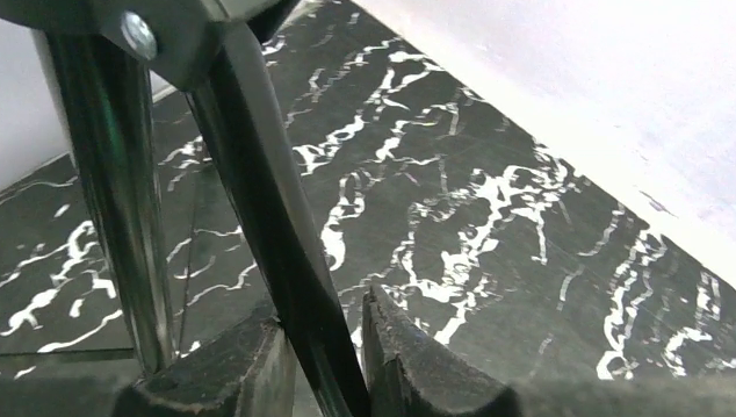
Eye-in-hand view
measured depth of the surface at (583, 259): 42.1 cm
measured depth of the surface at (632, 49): 42.3 cm
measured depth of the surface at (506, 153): 46.4 cm
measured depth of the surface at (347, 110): 43.4 cm
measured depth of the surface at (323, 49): 46.8 cm
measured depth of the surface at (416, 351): 9.2 cm
